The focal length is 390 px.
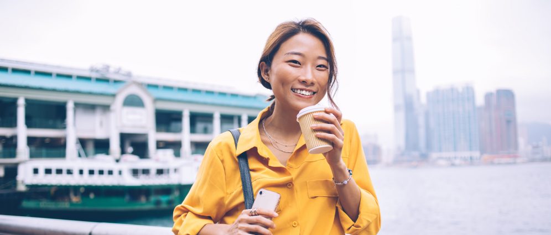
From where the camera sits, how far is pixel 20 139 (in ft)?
77.2

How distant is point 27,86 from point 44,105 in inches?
131

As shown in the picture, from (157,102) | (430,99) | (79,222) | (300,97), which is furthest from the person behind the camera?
(430,99)

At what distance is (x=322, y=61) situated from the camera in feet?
4.84

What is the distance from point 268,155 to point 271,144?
0.13m

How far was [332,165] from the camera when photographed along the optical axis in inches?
51.1

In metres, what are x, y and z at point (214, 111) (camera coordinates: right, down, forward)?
(-5.27, -0.52, 33.28)

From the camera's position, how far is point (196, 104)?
32.3 m

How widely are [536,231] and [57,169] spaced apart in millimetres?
28664

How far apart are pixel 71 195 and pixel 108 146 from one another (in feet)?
28.6

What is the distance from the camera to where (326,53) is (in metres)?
1.50

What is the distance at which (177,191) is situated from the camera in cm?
2275

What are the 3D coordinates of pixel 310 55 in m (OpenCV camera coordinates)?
(0.13, -0.24, 1.46)

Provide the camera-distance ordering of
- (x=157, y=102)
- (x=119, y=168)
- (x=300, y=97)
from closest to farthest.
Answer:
(x=300, y=97) < (x=119, y=168) < (x=157, y=102)

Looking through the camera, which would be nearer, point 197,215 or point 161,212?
point 197,215

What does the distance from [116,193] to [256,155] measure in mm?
21837

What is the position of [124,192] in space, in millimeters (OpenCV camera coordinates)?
(-8307, 4115, 21281)

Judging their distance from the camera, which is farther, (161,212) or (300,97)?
(161,212)

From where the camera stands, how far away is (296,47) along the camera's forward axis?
4.81ft

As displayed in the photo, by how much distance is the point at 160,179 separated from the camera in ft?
72.0

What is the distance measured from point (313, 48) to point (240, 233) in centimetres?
72

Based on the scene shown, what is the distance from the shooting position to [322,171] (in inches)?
57.2

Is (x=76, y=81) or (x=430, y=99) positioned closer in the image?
(x=76, y=81)
